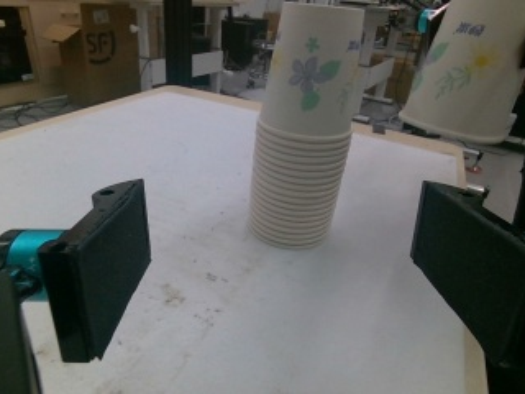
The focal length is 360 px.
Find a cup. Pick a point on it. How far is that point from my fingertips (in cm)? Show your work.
Where the fingertips would meet: at (279, 220), depth ~ 11.4 cm
Cup: at (470, 68), depth ~ 20.7 cm
Ahead = object depth - fingertip depth = 20.7 - 11.4 = 9.3 cm
Right of the fingertips ~ 12.0 cm
Down from the fingertips ~ -8.3 cm
Total distance = sqrt(ahead**2 + right**2 + down**2) = sqrt(9.3**2 + 12.0**2 + (-8.3)**2) = 17.3 cm
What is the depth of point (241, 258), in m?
0.271
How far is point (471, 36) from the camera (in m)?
0.203
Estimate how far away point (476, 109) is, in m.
0.212
